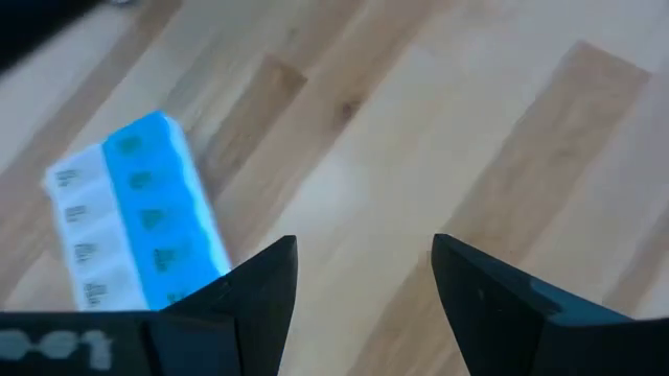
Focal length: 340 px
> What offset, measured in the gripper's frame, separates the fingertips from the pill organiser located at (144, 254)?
Left 12.4 cm, down 4.8 cm and forward 7.7 cm
